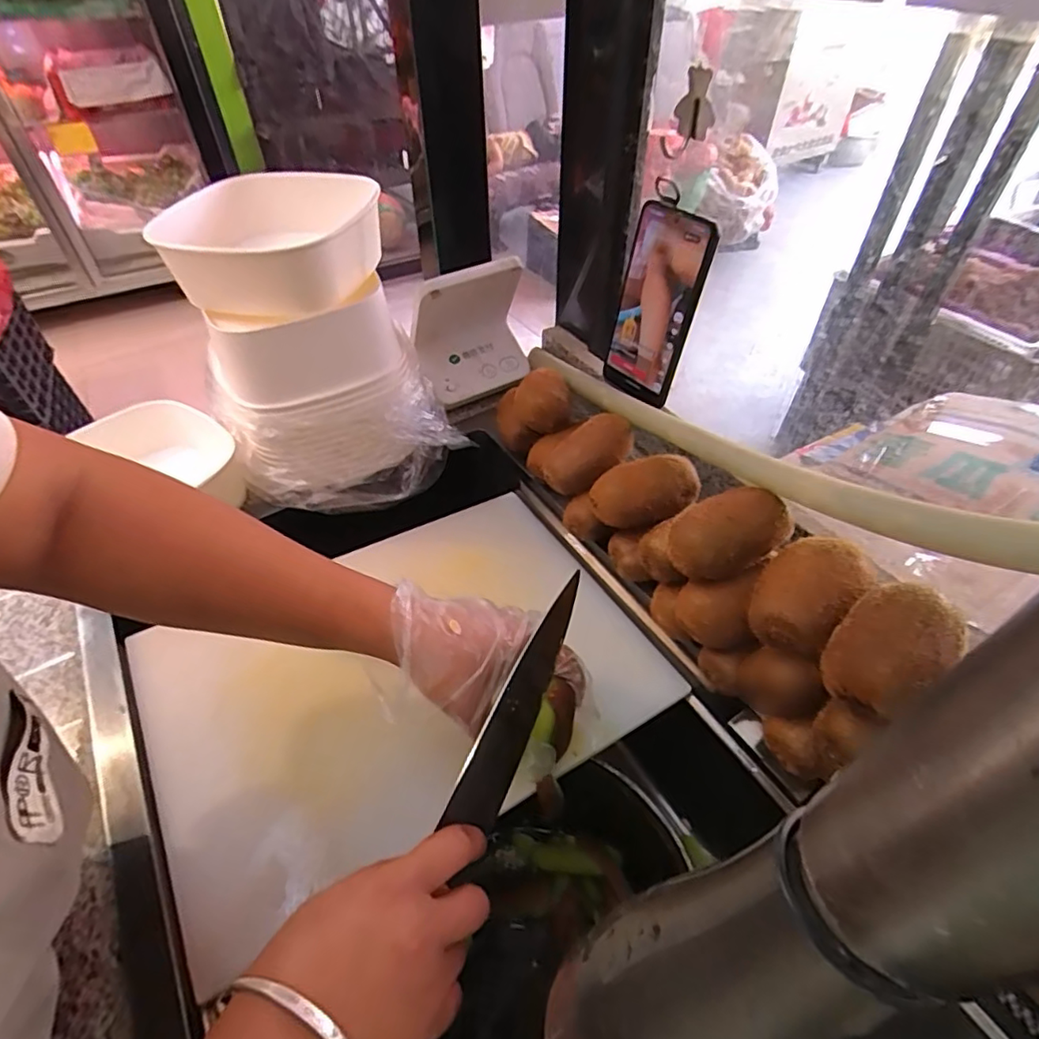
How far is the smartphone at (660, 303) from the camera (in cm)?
50.9
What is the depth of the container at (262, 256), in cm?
49.7
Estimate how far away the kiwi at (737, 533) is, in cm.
37.4
